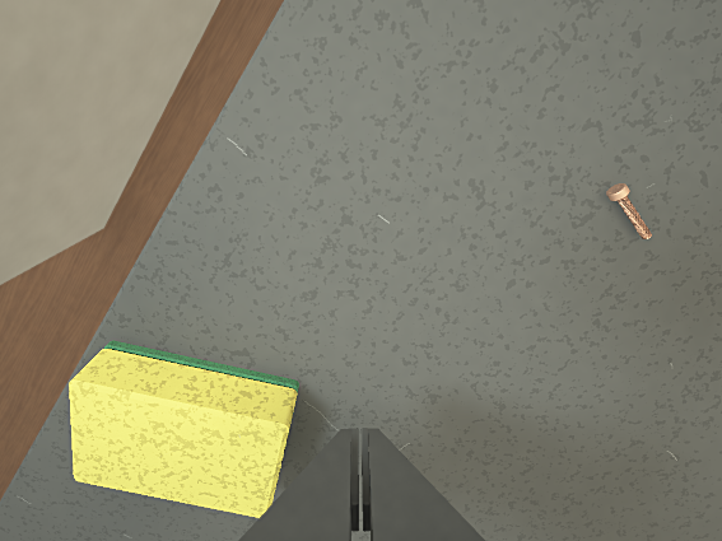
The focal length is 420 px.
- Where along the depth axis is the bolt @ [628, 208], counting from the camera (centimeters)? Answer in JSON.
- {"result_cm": 17.5}
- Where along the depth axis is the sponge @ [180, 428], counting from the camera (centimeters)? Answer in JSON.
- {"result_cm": 19.5}
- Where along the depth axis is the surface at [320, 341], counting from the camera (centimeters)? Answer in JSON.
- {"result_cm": 21.3}
